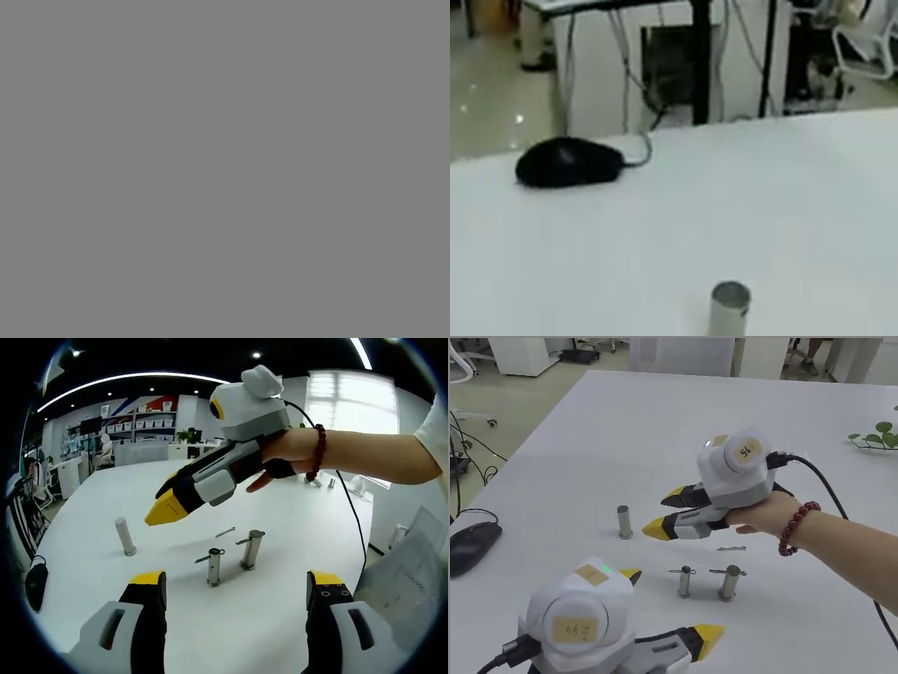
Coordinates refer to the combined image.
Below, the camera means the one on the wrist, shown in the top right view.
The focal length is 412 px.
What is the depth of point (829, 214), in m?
0.35
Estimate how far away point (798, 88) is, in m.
2.15
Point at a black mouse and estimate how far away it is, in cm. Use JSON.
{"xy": [573, 160], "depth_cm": 38.9}
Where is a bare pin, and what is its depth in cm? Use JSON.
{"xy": [724, 330], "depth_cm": 19.3}
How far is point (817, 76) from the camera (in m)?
2.11
